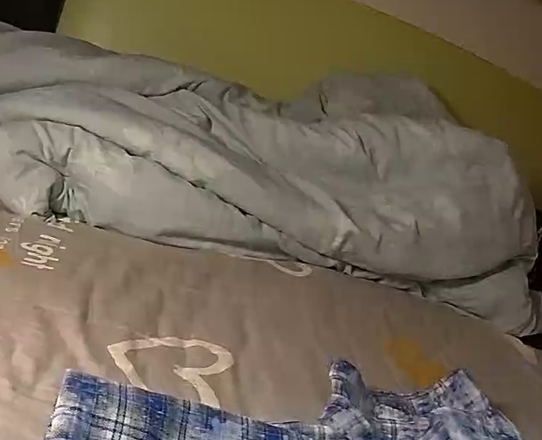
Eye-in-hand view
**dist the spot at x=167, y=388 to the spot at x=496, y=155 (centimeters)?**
Around 72.8cm.

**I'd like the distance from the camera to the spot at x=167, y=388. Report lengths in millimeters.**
Around 360mm.

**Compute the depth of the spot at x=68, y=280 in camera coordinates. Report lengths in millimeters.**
Around 484mm.

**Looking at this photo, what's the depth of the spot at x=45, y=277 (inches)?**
Around 18.5in.

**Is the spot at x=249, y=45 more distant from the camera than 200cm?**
No.

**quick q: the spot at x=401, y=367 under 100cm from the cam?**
Yes.

